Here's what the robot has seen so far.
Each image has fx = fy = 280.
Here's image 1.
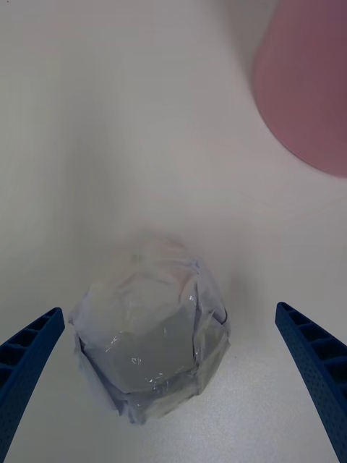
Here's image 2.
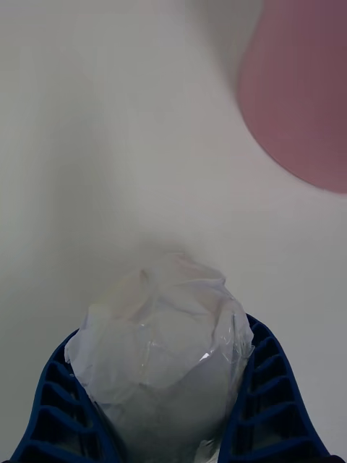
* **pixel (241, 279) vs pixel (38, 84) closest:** pixel (241, 279)
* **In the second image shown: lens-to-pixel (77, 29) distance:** 20.9 cm
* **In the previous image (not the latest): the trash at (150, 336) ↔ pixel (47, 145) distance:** 15.6 cm
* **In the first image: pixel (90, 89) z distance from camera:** 20.7 cm
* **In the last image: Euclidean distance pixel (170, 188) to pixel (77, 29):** 14.3 cm
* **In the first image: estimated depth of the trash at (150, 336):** 10.8 cm
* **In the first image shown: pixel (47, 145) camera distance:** 19.7 cm
